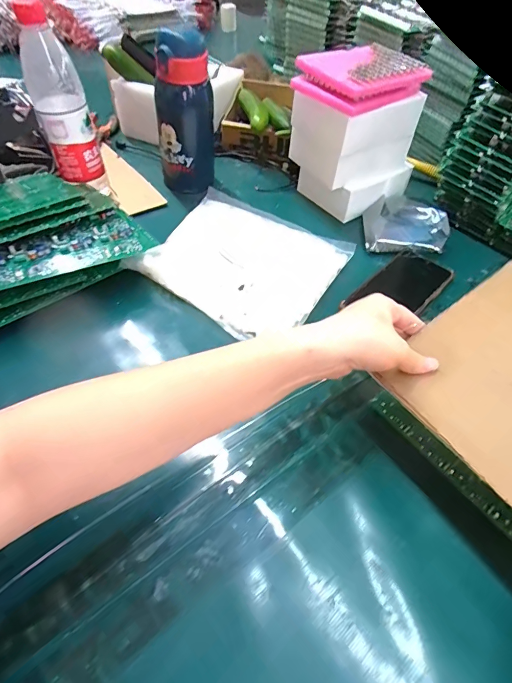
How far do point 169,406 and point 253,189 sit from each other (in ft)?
1.61

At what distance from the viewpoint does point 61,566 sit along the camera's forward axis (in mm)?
294

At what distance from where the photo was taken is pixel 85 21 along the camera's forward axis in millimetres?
1163

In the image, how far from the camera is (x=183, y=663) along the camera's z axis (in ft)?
0.87

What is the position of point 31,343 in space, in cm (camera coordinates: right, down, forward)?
(-25.2, 0.2, 43.8)

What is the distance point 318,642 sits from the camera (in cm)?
27.7

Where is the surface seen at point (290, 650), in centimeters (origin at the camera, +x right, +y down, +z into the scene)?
(2.4, 21.6, 27.4)

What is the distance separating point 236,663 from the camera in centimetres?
26.8

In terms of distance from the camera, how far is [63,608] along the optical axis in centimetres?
27.8

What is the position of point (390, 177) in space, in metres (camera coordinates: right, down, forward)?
(0.203, -0.247, 0.590)

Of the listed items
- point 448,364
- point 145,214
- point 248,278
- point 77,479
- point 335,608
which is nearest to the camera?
point 77,479

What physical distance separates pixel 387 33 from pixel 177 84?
1.257 feet

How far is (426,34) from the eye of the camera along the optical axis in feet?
2.04

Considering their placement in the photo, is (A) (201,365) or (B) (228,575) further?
(B) (228,575)

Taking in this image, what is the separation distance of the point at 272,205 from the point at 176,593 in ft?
1.76

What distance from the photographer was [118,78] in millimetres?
711

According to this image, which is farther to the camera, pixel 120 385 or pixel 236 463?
pixel 236 463

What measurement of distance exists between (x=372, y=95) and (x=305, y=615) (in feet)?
1.77

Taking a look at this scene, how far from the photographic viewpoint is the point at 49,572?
0.29 meters

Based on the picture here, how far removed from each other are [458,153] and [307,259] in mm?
268

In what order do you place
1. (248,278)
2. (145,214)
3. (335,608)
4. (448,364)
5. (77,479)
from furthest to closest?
(145,214) → (248,278) → (448,364) → (335,608) → (77,479)

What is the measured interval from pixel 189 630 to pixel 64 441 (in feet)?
0.54

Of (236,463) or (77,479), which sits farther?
(236,463)
